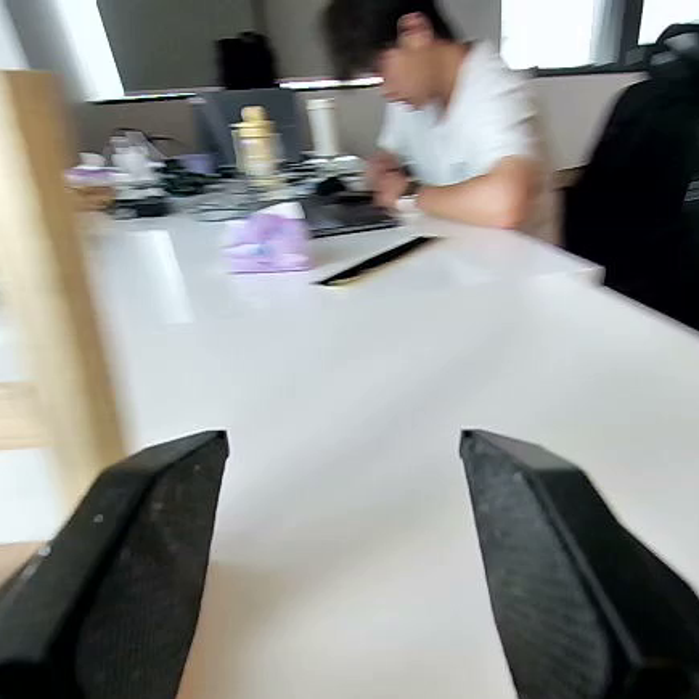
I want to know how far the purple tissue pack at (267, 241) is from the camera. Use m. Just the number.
0.69
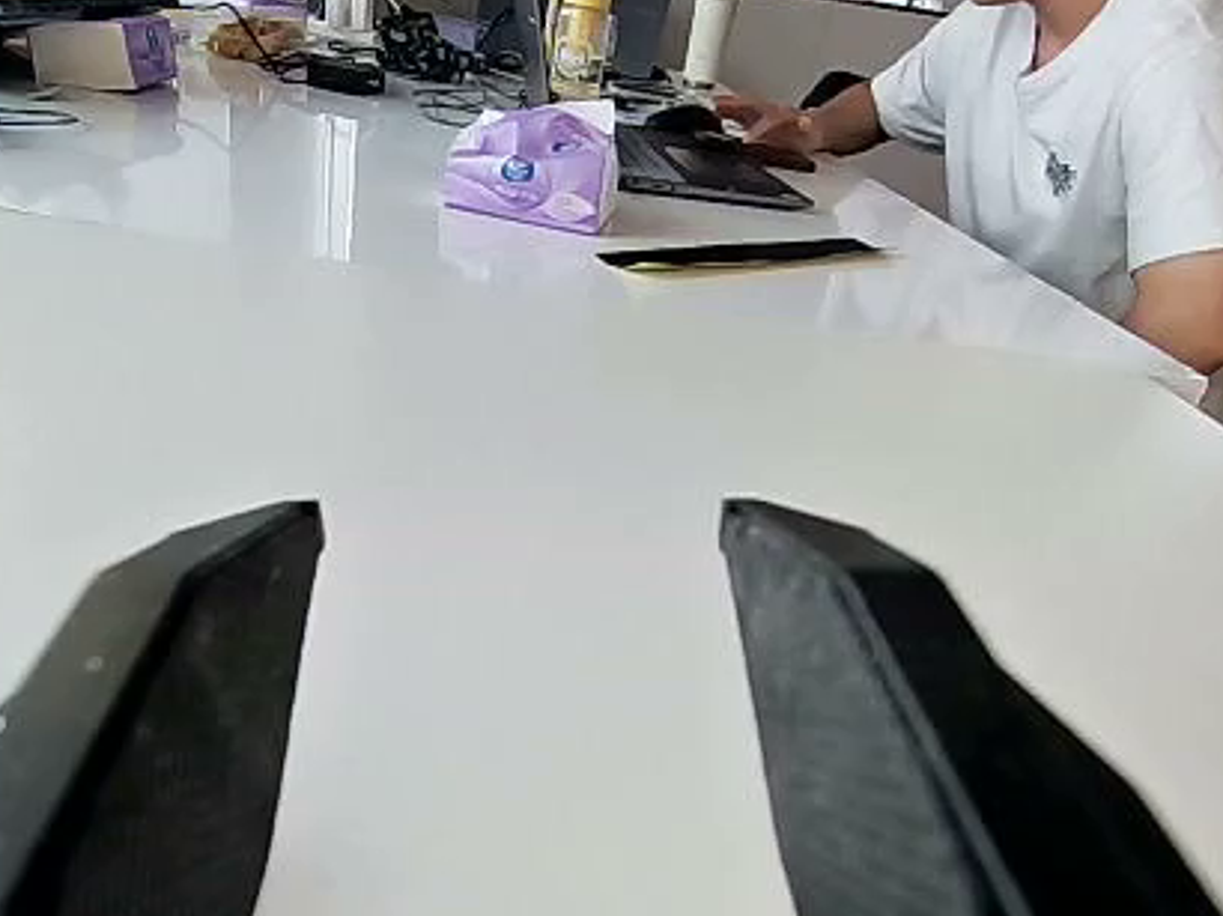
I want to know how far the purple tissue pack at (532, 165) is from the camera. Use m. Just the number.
0.62
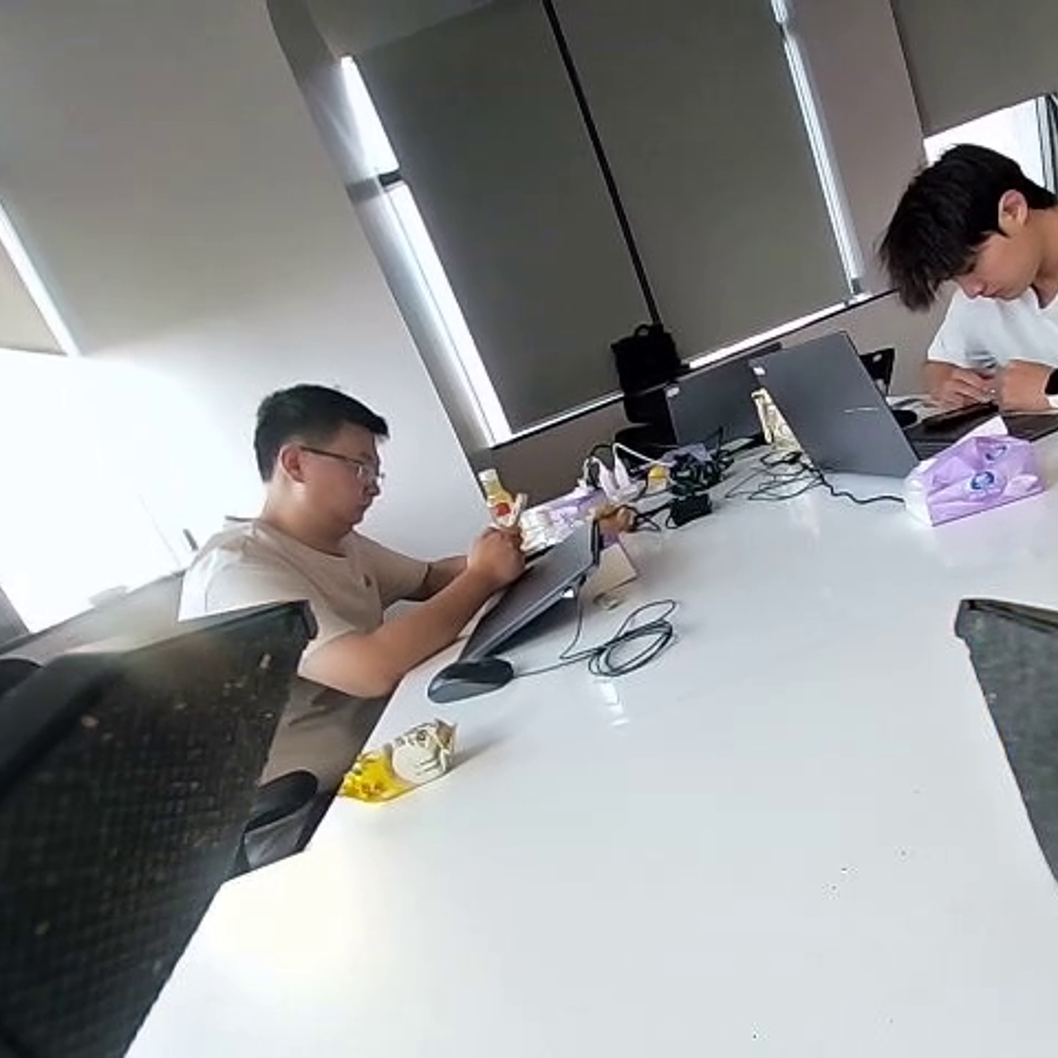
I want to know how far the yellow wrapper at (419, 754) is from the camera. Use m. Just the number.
0.58
